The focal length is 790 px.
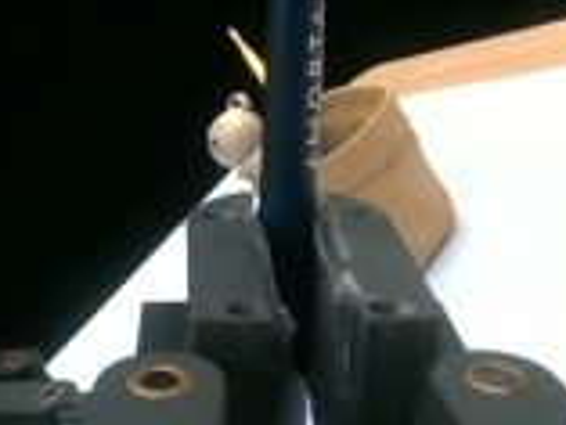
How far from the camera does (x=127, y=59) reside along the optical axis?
4.015 feet

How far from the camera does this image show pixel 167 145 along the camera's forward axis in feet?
4.164

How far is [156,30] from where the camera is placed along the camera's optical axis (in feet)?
4.117

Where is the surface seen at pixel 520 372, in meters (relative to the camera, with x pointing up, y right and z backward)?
(-0.016, 0.023, -0.077)

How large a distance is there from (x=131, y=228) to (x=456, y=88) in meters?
0.795

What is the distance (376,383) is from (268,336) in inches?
0.48

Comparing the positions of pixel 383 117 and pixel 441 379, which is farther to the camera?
pixel 383 117

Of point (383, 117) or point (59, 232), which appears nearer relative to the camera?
point (383, 117)

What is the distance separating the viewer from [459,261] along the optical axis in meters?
0.355

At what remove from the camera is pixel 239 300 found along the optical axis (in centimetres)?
8.4

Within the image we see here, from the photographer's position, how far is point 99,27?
46.96 inches

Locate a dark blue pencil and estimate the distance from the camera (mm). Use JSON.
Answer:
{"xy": [293, 52], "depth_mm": 98}

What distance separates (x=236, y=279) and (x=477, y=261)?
0.275 metres

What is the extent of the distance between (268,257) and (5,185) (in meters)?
1.074

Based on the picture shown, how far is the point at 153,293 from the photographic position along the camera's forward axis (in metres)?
0.502

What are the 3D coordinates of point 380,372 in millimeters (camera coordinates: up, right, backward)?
(-17, 10, -81)

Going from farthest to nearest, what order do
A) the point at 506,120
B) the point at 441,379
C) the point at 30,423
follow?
the point at 506,120, the point at 30,423, the point at 441,379

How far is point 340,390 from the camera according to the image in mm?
84
